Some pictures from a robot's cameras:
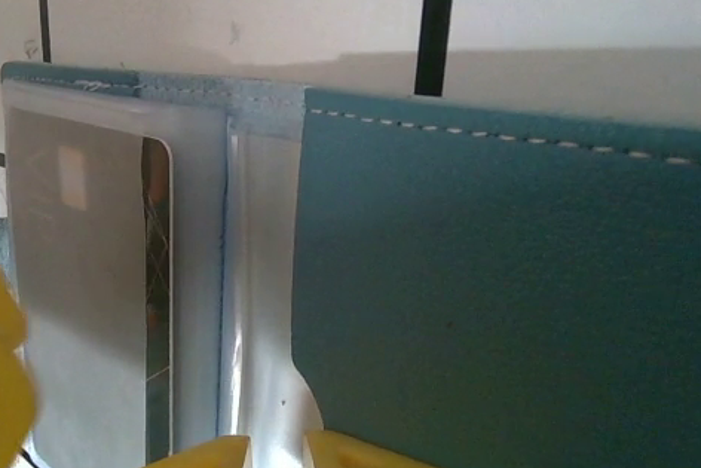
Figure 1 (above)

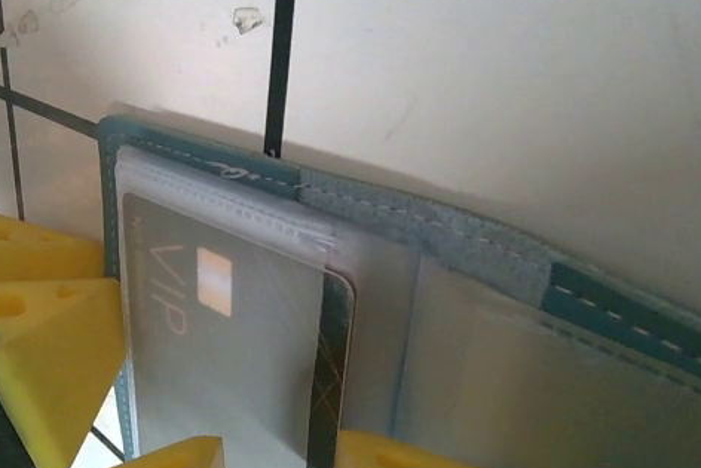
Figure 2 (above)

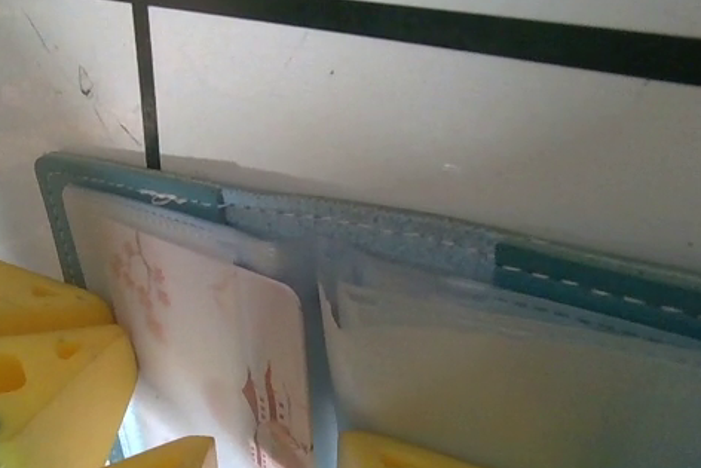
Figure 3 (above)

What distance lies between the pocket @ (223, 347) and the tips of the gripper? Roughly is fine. Approximately 2 centimeters
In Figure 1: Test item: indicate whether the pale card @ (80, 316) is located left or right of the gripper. Left
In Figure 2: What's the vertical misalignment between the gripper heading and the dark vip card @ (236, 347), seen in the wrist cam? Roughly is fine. Up by 1 centimeter
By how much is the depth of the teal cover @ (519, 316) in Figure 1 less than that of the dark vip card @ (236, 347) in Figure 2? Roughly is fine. 4 centimeters
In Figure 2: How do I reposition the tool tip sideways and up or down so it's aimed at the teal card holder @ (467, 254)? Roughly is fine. Right by 3 centimeters, then up by 4 centimeters
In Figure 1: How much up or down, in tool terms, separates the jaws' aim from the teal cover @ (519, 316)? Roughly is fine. Up by 4 centimeters
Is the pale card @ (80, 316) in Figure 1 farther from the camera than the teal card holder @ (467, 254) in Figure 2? Yes
